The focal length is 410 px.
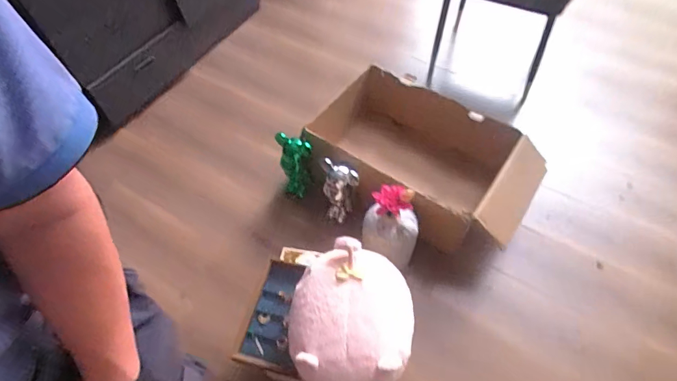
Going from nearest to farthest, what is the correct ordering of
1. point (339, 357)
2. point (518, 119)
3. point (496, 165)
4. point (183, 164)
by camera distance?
point (339, 357) < point (496, 165) < point (183, 164) < point (518, 119)

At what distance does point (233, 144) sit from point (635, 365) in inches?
59.11

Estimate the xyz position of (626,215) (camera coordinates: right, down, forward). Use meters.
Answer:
(1.012, 0.088, 1.429)

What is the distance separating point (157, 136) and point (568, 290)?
1575 millimetres

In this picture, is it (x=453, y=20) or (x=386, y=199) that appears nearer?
(x=386, y=199)

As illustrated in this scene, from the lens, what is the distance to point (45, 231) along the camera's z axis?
302 mm

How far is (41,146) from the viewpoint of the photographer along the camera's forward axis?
0.867ft

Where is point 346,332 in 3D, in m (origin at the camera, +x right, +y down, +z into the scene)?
(0.015, 0.261, 0.748)

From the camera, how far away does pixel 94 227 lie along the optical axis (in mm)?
325

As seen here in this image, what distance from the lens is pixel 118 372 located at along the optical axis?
0.369 meters

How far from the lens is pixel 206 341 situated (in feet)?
4.221

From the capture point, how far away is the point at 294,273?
1.010 meters

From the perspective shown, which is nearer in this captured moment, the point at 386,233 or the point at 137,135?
the point at 386,233

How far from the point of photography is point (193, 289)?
1.374m

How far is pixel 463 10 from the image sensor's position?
1.601 metres

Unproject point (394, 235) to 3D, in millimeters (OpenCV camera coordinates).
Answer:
(162, 130, 1172)

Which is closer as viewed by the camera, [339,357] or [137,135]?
[339,357]

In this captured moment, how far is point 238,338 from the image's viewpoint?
1.288 meters

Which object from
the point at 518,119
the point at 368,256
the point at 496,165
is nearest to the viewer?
the point at 368,256

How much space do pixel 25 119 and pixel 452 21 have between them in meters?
1.795

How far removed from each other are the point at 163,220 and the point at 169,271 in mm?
198

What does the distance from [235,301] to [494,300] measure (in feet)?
2.713

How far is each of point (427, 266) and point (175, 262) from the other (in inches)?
33.74
